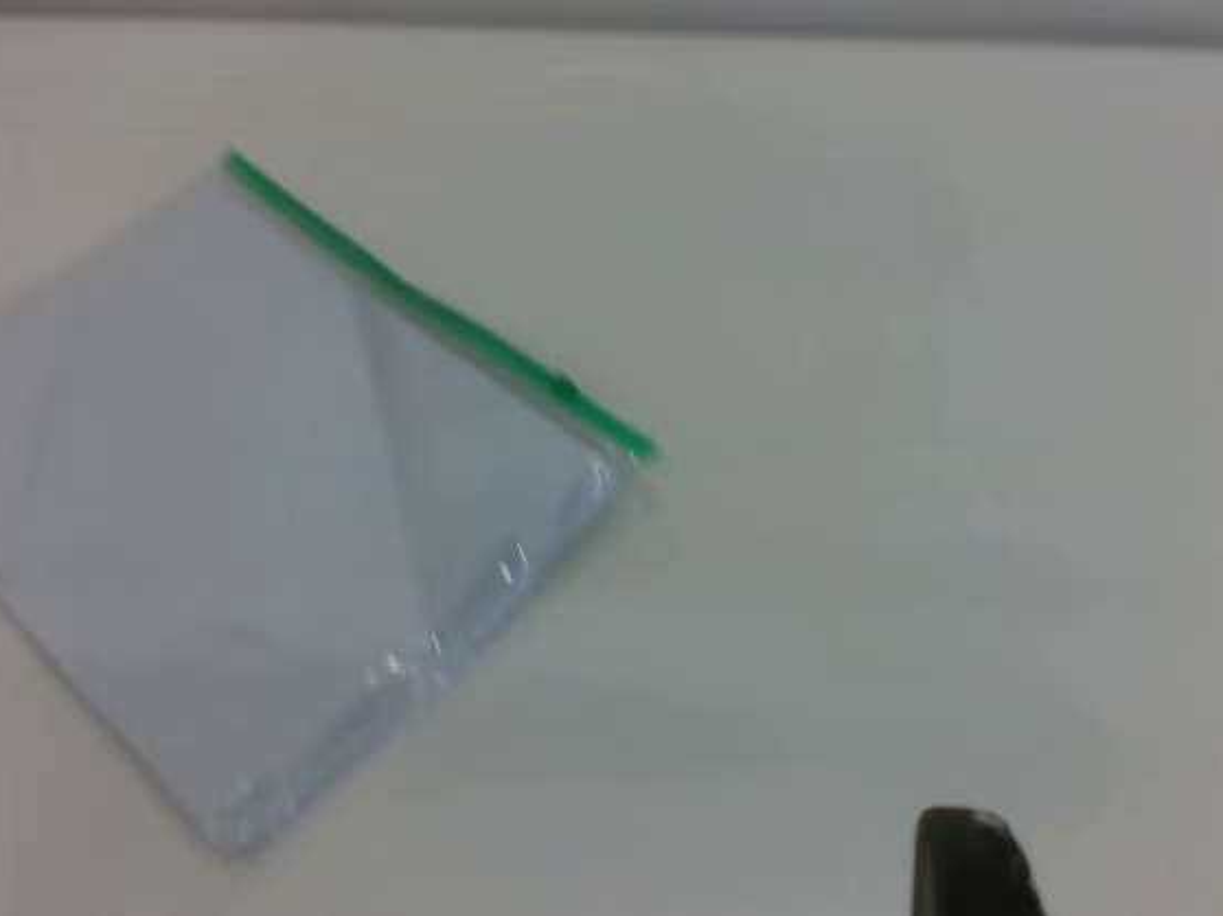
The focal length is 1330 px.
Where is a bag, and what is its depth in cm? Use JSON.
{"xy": [292, 505], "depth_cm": 58.6}
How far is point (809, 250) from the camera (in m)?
0.65
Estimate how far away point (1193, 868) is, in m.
0.49
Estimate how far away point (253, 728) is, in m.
0.53
